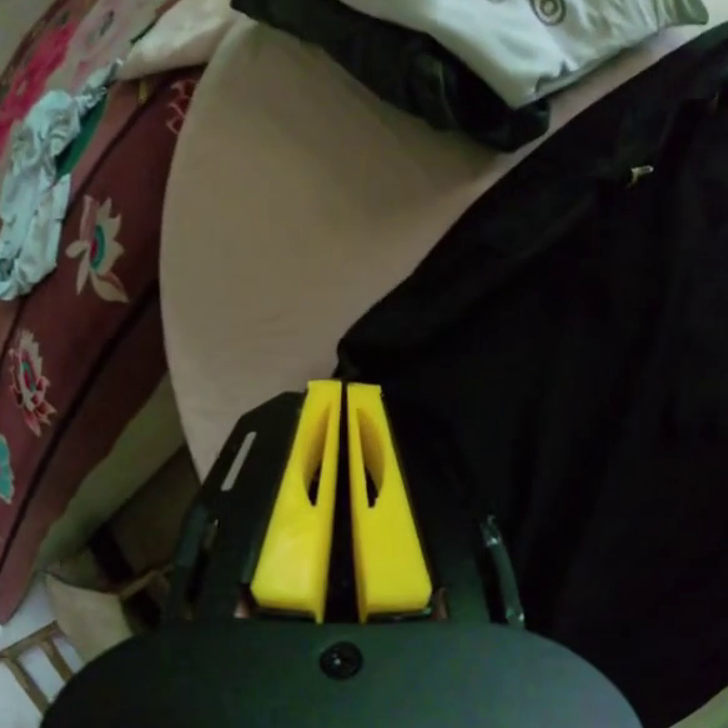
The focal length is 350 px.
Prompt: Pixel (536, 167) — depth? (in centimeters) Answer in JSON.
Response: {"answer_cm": 20.1}

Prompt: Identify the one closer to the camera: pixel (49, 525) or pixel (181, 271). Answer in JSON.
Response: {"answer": "pixel (181, 271)"}

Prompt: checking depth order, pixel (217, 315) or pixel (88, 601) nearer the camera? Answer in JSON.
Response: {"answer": "pixel (217, 315)"}

